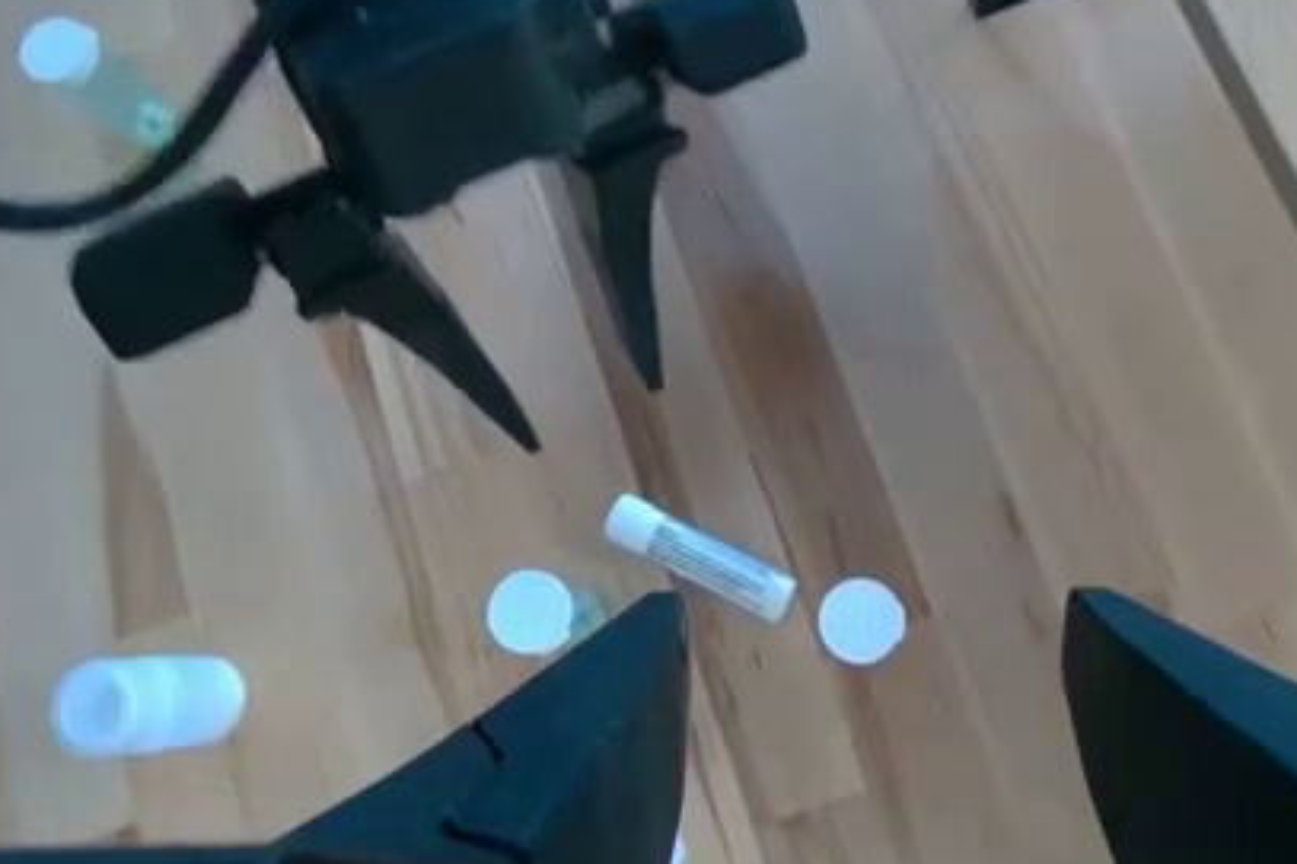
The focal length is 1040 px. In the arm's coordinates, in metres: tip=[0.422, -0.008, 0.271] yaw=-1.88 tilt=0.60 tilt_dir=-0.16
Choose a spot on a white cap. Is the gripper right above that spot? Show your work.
White cap: at (862, 623)
Where the gripper would land: (901, 681)
Error right in the picture ~ -0.014 m
Error up in the picture ~ 0.022 m
Picture right, in the arm's axes = (cos(yaw), sin(yaw)) = (cos(-1.88), sin(-1.88)) = (-0.304, -0.953)
Picture up, in the arm's axes = (-sin(yaw), cos(yaw)) = (0.953, -0.304)
Move = error right * picture right + error up * picture up = -0.014 * (-0.304, -0.953) + 0.022 * (0.953, -0.304) = (0.025, 0.007) m
New position = tip + move = (0.422, -0.008) + (0.025, 0.007) = (0.447, -0.001) m
Length of the move = sqrt(0.025**2 + 0.007**2) = 0.026 m
Lined up (within 0.02 m)? 0.026 >= 0.02, so no
